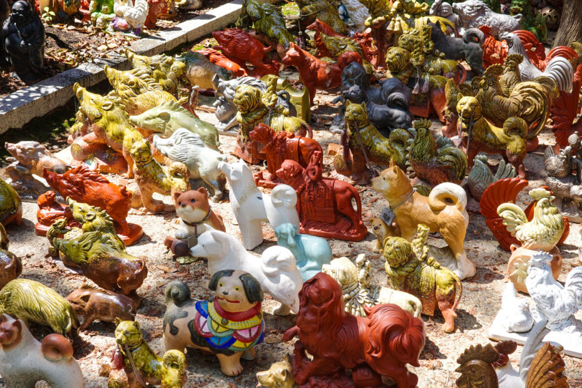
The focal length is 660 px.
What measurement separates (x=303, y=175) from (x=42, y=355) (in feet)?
8.97

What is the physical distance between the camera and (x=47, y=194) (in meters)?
5.80

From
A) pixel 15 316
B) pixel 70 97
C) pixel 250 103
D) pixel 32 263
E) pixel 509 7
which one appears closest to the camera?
pixel 15 316

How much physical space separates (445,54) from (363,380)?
629 centimetres

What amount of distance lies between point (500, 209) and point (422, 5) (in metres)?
4.91

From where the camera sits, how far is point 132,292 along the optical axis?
5.01m

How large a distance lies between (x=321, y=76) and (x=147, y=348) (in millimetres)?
5204

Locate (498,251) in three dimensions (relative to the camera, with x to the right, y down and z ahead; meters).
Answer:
(1.80, 0.50, 5.74)

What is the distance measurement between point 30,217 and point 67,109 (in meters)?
2.78

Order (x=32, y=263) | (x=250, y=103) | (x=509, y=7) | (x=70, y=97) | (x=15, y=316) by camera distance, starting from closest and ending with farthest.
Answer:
1. (x=15, y=316)
2. (x=32, y=263)
3. (x=250, y=103)
4. (x=70, y=97)
5. (x=509, y=7)

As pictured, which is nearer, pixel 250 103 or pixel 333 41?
pixel 250 103

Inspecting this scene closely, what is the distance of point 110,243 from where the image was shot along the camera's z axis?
4946mm

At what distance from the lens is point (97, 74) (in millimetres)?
9087

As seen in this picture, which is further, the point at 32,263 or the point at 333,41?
the point at 333,41

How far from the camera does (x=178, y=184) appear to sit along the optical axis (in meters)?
6.05

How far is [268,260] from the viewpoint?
4.55 meters

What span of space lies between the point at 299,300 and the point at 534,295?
1.65 meters

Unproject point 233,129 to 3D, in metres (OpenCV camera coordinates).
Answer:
(-0.71, -0.79, 8.00)

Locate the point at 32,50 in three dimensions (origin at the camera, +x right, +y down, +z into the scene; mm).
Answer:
(-3397, -1885, 8549)

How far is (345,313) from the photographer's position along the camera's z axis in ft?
13.4

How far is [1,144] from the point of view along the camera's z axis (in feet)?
25.1

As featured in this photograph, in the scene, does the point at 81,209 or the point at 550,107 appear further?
the point at 550,107

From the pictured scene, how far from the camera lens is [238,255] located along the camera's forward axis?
4.78 meters
